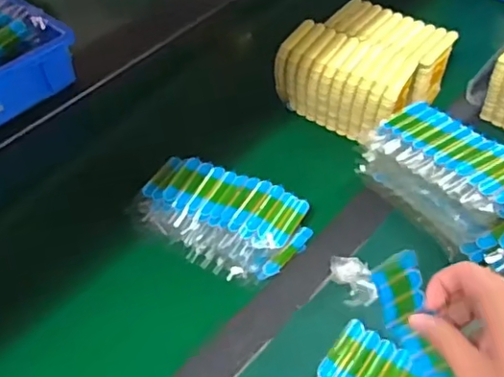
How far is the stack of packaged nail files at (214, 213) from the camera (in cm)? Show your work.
Endpoints: (150, 178), (296, 255)
Actual size ≈ 17.7 cm
Size in pixels = √((296 − 150)² + (255 − 178)²) = 165 px
Focal length ≈ 580 px
Depth = focal length × actual size ÷ size in pixels = 580 × 17.7 ÷ 165 = 62.2 cm
